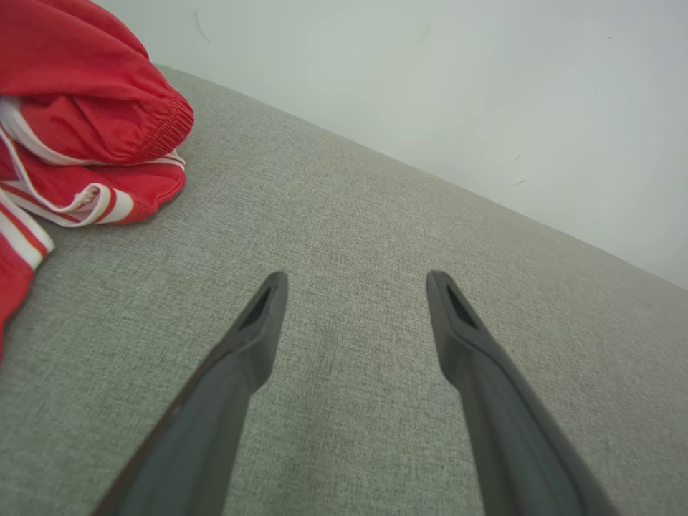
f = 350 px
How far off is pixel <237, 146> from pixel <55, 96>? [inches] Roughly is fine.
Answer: Approximately 5 inches
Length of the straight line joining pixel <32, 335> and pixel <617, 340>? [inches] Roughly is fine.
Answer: Approximately 15 inches
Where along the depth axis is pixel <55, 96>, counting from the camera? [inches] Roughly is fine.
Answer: Approximately 7 inches
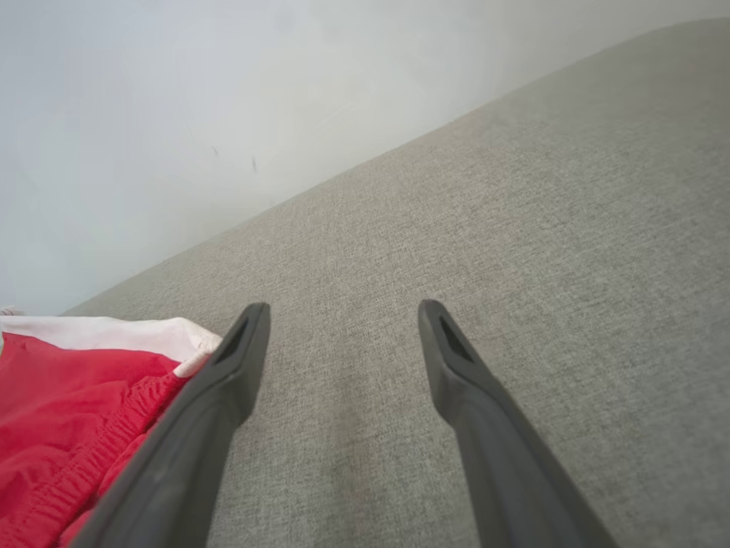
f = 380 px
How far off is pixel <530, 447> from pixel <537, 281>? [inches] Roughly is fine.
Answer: Approximately 4 inches
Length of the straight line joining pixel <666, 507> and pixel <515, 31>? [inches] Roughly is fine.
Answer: Approximately 17 inches
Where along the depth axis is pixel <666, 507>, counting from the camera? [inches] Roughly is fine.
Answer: Approximately 3 inches
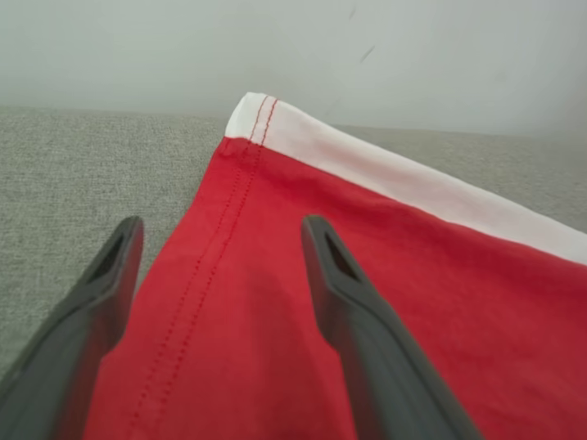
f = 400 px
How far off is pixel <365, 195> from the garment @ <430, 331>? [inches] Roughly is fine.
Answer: Approximately 2 inches
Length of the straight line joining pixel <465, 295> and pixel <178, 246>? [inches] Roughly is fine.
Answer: Approximately 4 inches
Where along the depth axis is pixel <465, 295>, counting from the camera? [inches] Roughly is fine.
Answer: Approximately 6 inches
